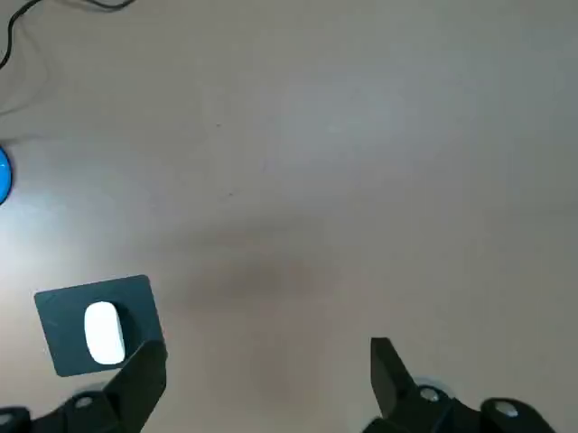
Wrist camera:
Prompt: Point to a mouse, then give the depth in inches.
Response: (102, 332), 23.1 in

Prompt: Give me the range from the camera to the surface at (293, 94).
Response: The depth is 21.7 in.

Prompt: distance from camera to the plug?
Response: The camera can't see the plug from here.

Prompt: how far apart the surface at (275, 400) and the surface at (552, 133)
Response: Estimated: 25.7 in.

